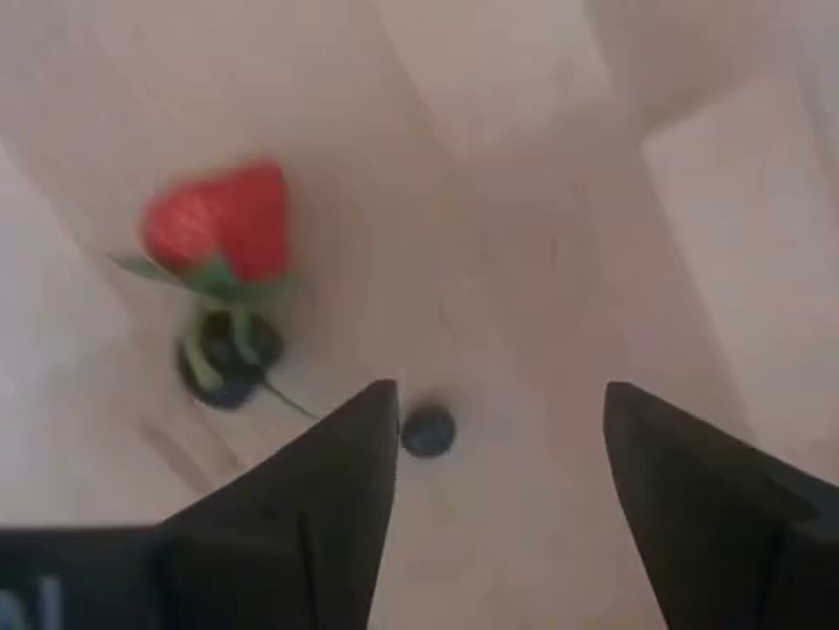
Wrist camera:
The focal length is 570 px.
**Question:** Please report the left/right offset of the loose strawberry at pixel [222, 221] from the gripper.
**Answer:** 2.4 inches to the left

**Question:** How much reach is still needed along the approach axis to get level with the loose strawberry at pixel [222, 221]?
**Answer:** 1.0 inches

